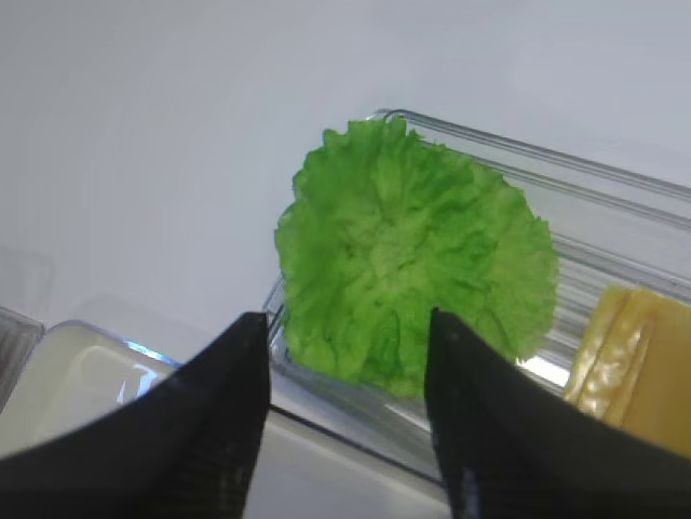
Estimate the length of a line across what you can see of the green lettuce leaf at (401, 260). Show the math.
Actual size ≈ 13.1 cm
Endpoints: (281, 218), (551, 312)
Size in pixels = √((551 - 281)² + (312 - 218)²) = 286 px
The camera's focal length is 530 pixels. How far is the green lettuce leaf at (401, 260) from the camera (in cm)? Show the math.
Depth = focal length · actual size / size in pixels = 530 · 13.1 / 286 = 24.3 cm
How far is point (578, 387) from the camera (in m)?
0.222
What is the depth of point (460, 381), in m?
0.091
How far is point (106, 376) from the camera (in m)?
0.334
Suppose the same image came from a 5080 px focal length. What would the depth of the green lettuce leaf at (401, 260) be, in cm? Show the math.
Depth = focal length · actual size / size in pixels = 5080 · 13.1 / 286 = 232.7 cm
